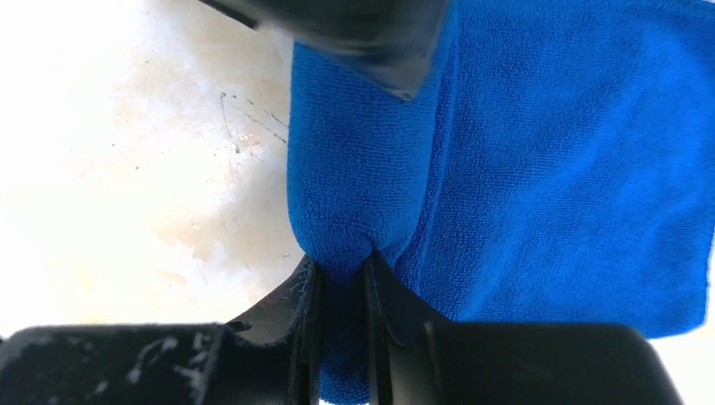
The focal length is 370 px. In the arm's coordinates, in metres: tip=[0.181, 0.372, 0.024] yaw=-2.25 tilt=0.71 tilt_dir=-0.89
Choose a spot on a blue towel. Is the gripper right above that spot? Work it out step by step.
Blue towel: at (522, 183)
Where the gripper would land: (348, 255)
Error right in the picture ≈ 0.069 m
Error up in the picture ≈ 0.030 m
Picture right, in the arm's axes = (cos(yaw), sin(yaw)) = (cos(-2.25), sin(-2.25)) = (-0.628, -0.778)
Picture up, in the arm's axes = (-sin(yaw), cos(yaw)) = (0.778, -0.628)
Move = error right × picture right + error up × picture up = 0.069 × (-0.628, -0.778) + 0.030 × (0.778, -0.628) = (-0.020, -0.073) m
Goal = tip + move = (0.181, 0.372) + (-0.020, -0.073) = (0.161, 0.299) m
Length of the move = √((-0.020)² + (-0.073)²) = 0.076 m
Lined up (within 0.02 m)? 0.076 ≥ 0.02, so no
